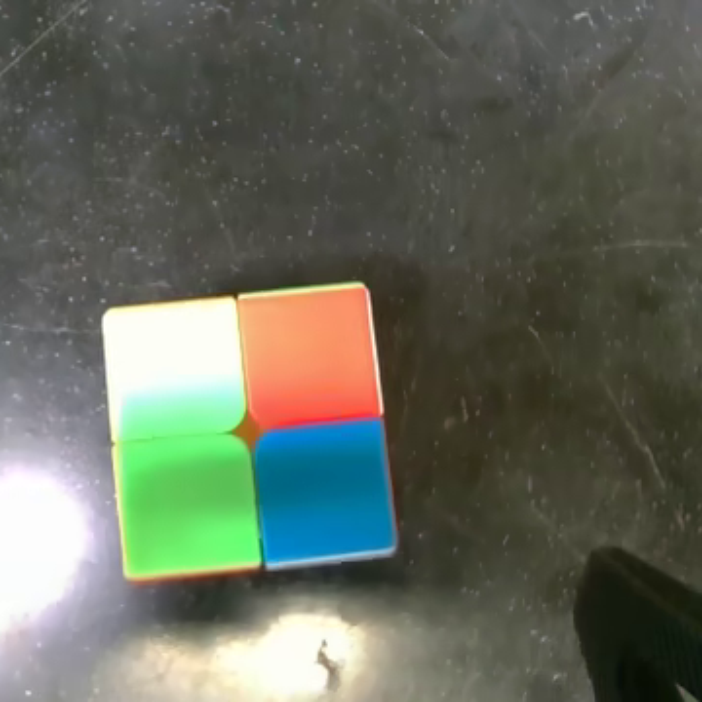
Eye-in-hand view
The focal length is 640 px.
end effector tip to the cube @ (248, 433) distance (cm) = 2.7
